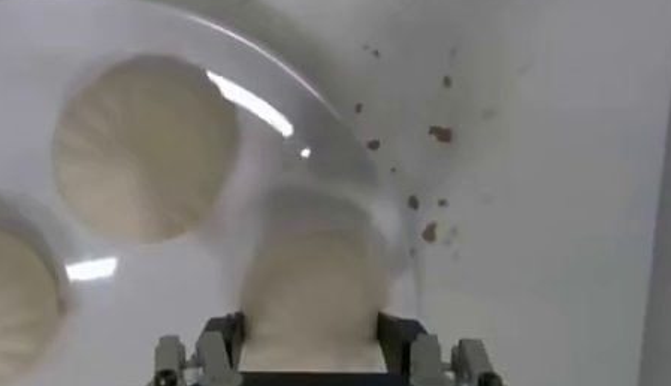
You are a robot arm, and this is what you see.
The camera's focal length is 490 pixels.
**How much more distant from the viewpoint is pixel [428, 165] than pixel [5, 35]? No need to be exact. Spell it out.**
eight centimetres

**For this image, determine the depth of pixel [588, 144]. No need to be exact. Spell it out.**
thirty-two centimetres

**Along the viewing direction, how far away is pixel [628, 350]? No need to be exact. Spell it out.**
thirty-four centimetres

**What's the range from the camera to pixel [670, 81]? No need to be exact. Spell it out.**
thirty-four centimetres

**Along the viewing direction, how far away is pixel [550, 267]? No need to be exact. Spell it out.**
thirty-two centimetres

**In this image, is pixel [546, 208] over 60 centimetres away from the camera? Answer yes or no.**
no

**How far do you reckon pixel [546, 208] is from pixel [628, 350]? No need to be exact. Spell it out.**
twelve centimetres

